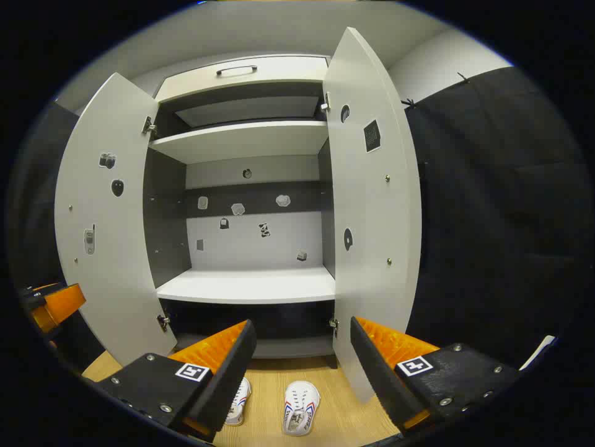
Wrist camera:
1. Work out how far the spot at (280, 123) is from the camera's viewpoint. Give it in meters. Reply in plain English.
About 0.401 meters.
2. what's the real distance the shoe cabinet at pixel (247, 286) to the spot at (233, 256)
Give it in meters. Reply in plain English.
Roughly 0.219 meters.
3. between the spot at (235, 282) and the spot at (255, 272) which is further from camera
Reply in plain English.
The spot at (255, 272) is more distant.
